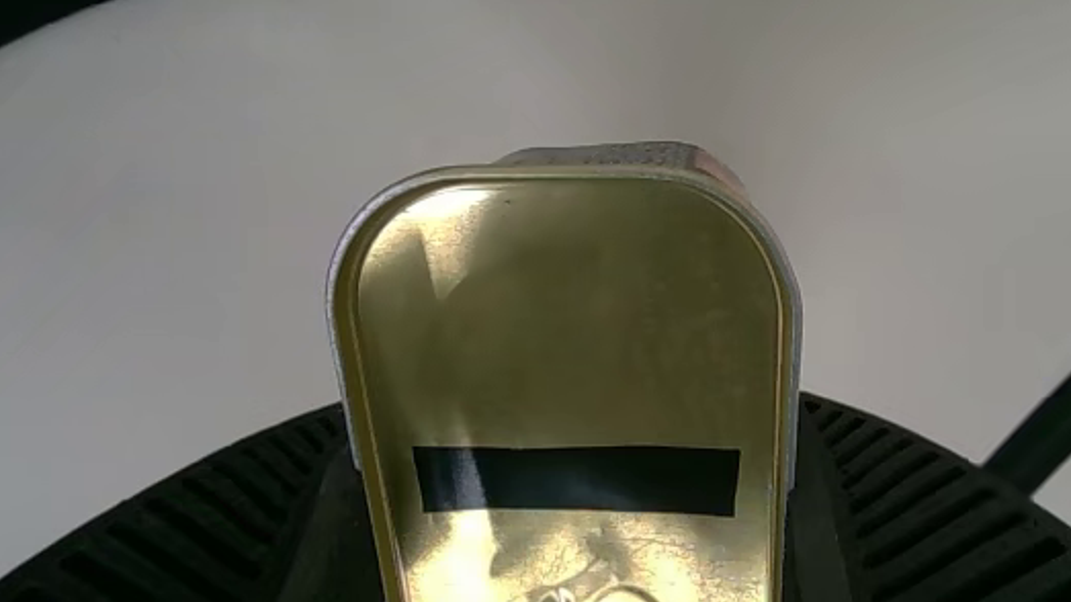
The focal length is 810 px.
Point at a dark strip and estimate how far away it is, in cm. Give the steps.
Pixel: (574, 478)
Edges: (418, 478), (735, 482)
Span in the image = √((735 - 418)² + (482 - 478)²) = 317 px
True span ≈ 3.9 cm
Distance from the camera = focal length · true span / span in the image = 810 · 3.9 / 317 = 10.0 cm
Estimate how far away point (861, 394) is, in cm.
24.9
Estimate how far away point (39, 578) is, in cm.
7.6
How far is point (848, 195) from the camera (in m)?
0.239
